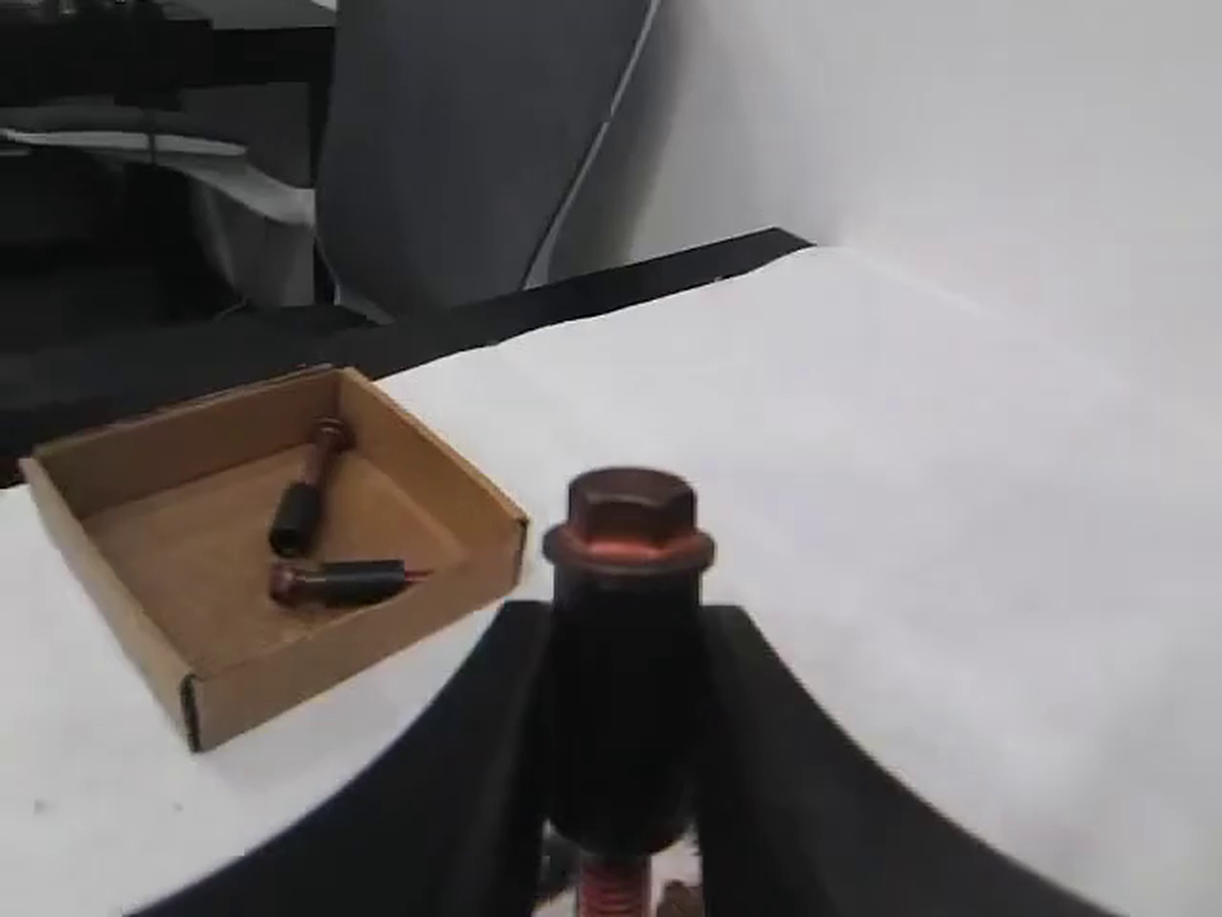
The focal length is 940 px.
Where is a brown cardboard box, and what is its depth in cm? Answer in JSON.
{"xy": [159, 501], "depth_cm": 45.3}
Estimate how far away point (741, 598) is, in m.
0.454
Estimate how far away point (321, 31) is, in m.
1.302
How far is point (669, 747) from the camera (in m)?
0.107
